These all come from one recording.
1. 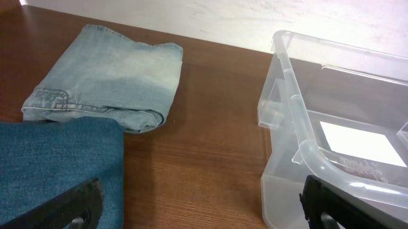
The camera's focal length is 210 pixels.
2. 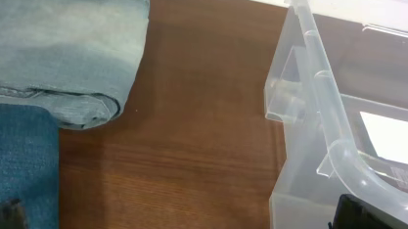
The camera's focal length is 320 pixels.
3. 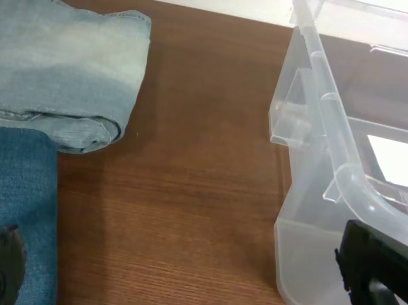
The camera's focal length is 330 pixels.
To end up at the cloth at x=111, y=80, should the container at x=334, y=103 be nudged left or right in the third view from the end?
Left.

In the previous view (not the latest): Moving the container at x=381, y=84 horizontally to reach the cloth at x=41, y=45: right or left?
Left.

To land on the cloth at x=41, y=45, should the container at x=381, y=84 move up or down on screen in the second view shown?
Up.

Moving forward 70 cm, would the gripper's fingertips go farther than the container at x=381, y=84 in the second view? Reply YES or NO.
YES.

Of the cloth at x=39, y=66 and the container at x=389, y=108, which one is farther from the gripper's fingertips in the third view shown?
The container.

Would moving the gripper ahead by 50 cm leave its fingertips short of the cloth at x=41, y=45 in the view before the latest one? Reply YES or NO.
NO.

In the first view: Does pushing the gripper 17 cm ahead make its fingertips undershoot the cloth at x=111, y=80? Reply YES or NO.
YES.

